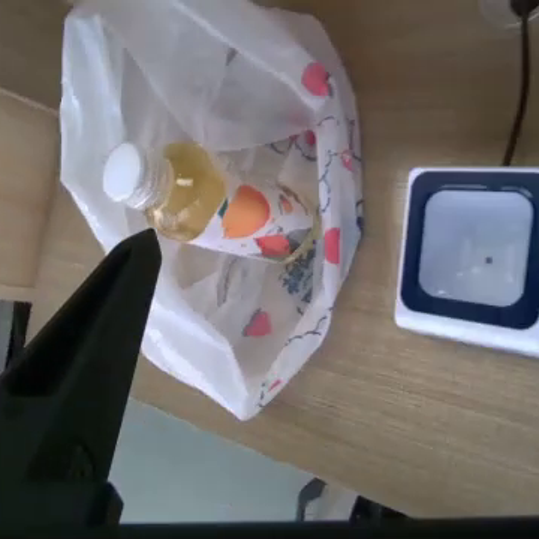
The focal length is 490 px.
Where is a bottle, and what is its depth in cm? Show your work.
Position in the image: (186, 189)
Endpoints: (189, 243), (225, 170)
Size in pixels = √((225 − 189)² + (243 − 170)²) = 81 px
Physical size ≈ 5.6 cm
Distance from the camera = focal length × physical size / size in pixels = 490 × 5.6 / 81 = 33.9 cm
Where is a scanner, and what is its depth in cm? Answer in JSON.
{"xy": [484, 262], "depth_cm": 28.7}
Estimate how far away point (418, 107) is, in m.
0.392
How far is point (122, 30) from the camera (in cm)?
37.8
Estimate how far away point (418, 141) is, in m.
0.387
